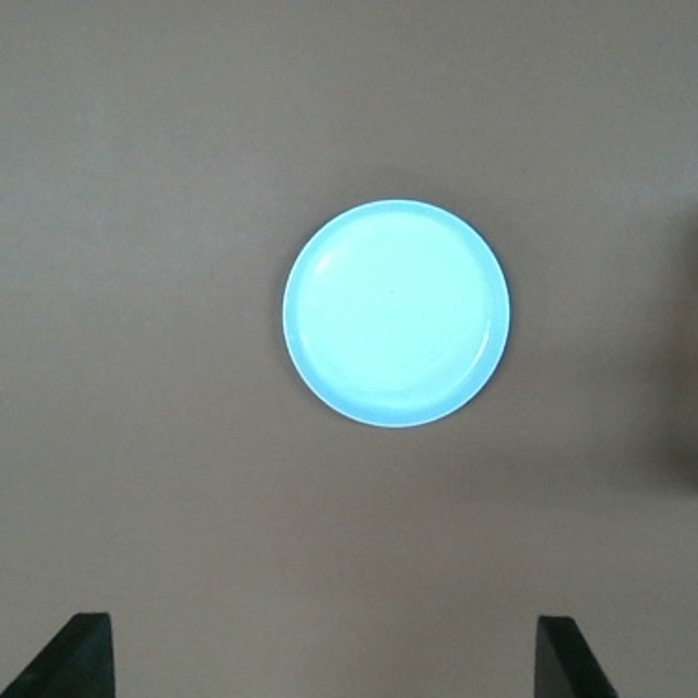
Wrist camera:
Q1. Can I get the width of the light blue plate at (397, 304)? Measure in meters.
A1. Approximately 0.184 m

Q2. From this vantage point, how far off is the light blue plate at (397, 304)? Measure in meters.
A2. Approximately 0.602 m

